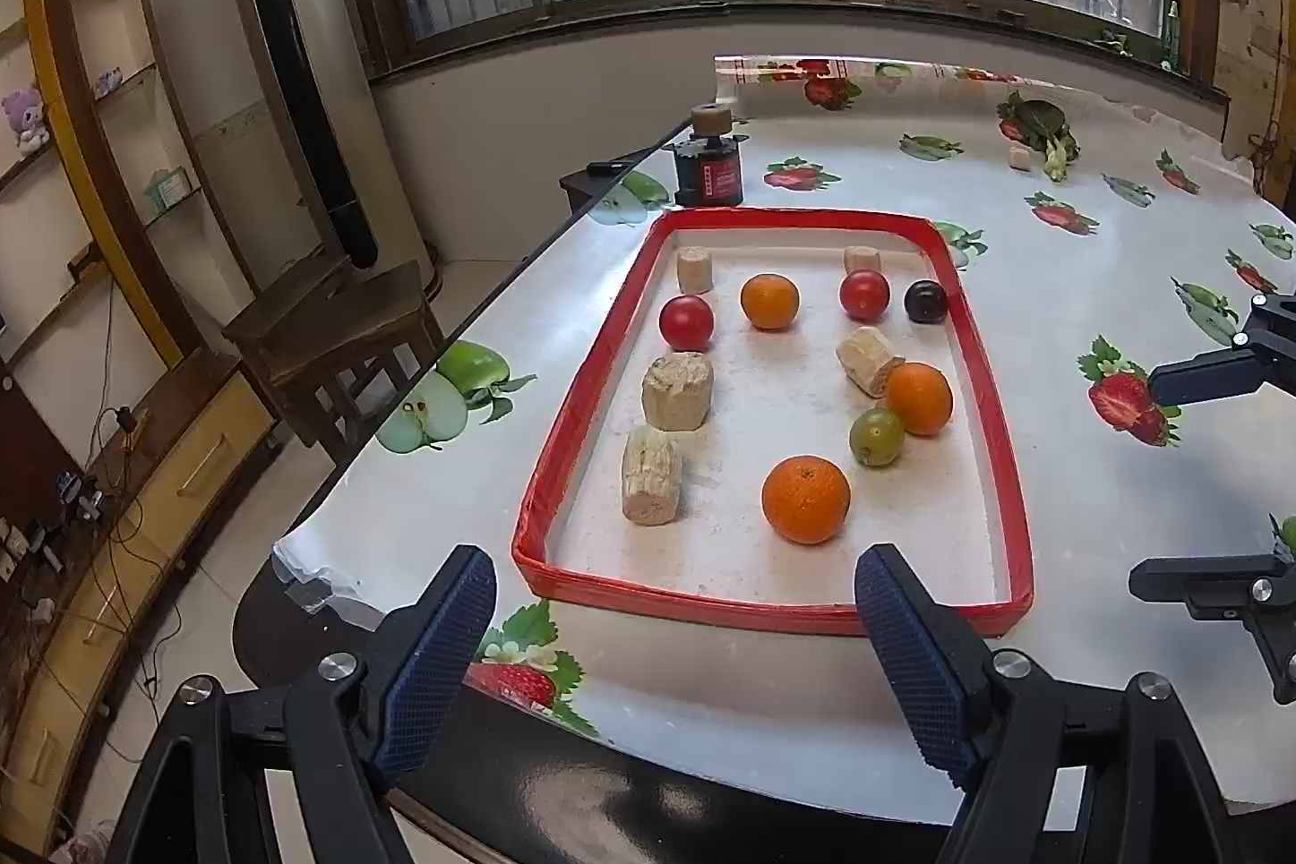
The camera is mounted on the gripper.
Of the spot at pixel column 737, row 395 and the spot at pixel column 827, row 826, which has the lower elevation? the spot at pixel column 737, row 395
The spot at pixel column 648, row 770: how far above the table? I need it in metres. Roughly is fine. 0.03 metres
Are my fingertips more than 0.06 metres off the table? yes
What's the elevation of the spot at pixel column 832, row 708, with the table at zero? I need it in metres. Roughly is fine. 0.00 metres
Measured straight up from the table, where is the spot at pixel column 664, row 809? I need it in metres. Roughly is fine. 0.02 metres
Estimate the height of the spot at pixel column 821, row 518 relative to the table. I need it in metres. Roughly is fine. 0.02 metres
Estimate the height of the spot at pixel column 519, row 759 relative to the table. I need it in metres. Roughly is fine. 0.02 metres
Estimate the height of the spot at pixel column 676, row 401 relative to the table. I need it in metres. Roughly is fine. 0.02 metres
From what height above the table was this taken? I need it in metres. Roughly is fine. 0.20 metres
